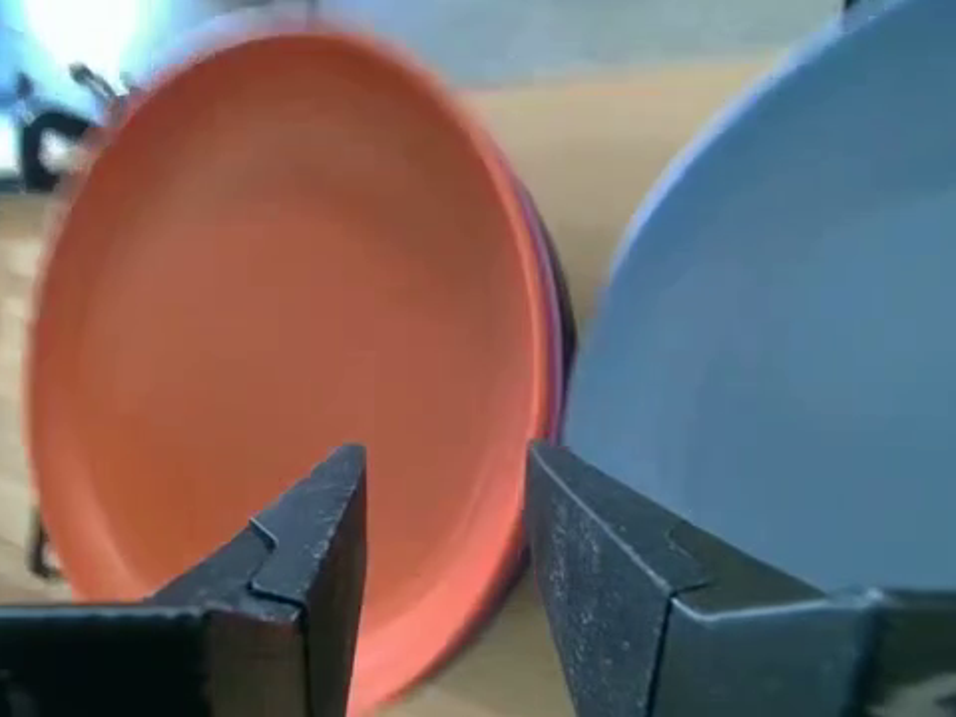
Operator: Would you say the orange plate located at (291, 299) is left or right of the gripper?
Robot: Left
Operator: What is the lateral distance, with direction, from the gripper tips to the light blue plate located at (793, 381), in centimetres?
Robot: Right: 8.0 centimetres
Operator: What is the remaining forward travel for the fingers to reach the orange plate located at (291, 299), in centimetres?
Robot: 11.0 centimetres
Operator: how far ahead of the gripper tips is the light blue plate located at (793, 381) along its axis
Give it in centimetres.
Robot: 3.7 centimetres
